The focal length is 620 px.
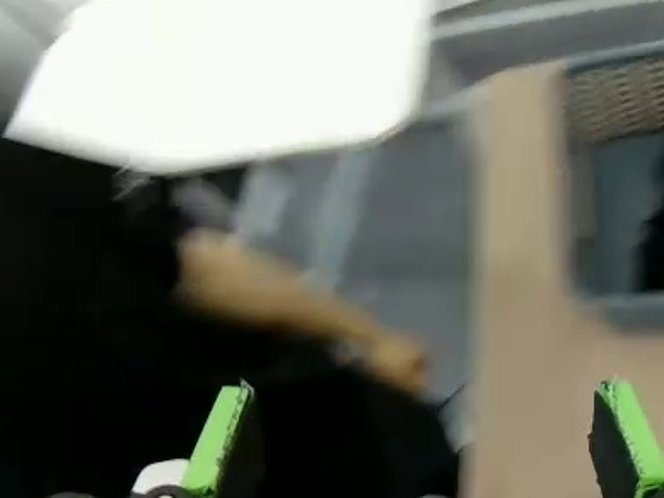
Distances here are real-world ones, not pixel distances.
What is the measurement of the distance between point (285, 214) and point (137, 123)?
0.975 m

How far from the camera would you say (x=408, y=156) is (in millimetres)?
1842

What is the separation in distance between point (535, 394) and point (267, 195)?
62.24 inches

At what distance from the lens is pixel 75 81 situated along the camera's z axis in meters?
1.308

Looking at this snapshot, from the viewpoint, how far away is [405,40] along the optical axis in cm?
78.9

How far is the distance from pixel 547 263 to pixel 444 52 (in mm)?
1527

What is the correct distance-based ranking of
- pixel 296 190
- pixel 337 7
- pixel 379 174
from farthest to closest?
pixel 296 190 > pixel 379 174 > pixel 337 7

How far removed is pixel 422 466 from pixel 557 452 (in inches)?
8.98

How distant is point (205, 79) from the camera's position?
39.48 inches

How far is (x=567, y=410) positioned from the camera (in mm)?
508

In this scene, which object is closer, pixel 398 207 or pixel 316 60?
pixel 316 60

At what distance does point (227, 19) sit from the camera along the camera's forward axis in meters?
1.044

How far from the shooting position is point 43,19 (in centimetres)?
233.9

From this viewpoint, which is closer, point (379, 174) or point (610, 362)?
point (610, 362)

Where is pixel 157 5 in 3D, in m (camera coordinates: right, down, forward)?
(-0.385, -0.512, 1.229)

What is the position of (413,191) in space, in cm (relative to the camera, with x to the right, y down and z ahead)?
(23.7, -16.6, 178.6)

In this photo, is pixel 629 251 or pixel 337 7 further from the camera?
pixel 337 7

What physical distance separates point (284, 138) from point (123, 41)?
2.070 ft

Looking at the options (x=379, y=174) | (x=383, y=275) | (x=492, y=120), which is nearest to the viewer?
(x=492, y=120)

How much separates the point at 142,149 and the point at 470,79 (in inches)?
45.58

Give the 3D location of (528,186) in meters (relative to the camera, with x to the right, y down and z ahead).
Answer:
(0.199, -0.062, 0.607)

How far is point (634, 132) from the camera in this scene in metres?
0.546

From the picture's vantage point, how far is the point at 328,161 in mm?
1995
